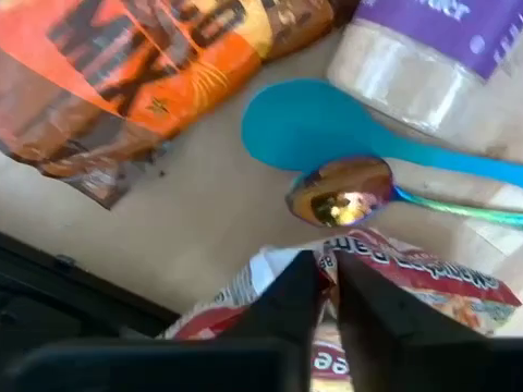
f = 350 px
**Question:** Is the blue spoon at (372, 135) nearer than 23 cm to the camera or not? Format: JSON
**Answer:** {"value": true}

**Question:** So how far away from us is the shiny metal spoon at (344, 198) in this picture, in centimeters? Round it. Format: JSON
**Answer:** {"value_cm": 14}

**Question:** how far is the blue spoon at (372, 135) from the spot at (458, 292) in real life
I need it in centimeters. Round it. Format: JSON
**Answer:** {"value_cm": 7}

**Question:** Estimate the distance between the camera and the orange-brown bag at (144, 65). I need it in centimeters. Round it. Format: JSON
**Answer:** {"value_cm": 11}

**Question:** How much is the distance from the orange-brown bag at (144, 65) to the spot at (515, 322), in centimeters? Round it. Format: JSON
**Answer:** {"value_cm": 22}

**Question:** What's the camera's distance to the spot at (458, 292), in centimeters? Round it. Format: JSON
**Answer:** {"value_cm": 12}

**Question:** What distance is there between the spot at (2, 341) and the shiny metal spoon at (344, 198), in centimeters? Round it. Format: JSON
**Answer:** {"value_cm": 13}

